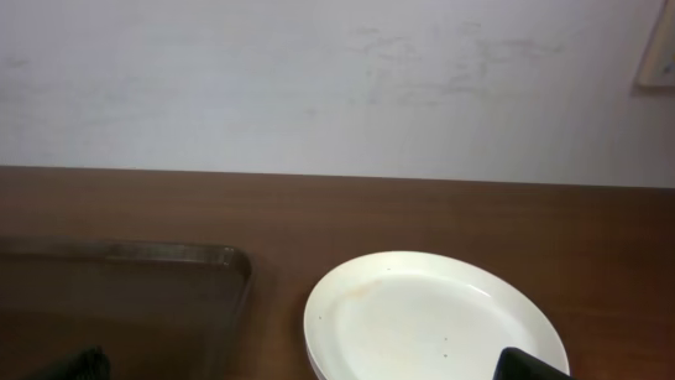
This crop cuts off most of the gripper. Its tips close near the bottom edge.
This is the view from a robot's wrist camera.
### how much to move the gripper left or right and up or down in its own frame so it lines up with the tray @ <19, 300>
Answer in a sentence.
The alignment correction needed for the tray @ <19, 300> in the gripper's frame is 26.9cm left and 15.7cm down.

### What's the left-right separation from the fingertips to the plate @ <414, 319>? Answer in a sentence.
Taken left-right from the claw, the plate @ <414, 319> is located 9.6cm right.

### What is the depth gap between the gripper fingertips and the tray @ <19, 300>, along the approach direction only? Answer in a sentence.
For the fingertips to be even with the tray, the arm must advance 23.9cm.

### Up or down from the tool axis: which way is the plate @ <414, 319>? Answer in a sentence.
In gripper coordinates, the vertical direction toward the plate @ <414, 319> is down.

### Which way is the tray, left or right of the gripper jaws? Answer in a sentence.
With respect to the fingers, the tray is located on the left.

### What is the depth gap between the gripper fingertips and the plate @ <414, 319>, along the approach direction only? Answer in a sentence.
The fingertips would draw level with the plate @ <414, 319> after a forward move of 20.2cm.

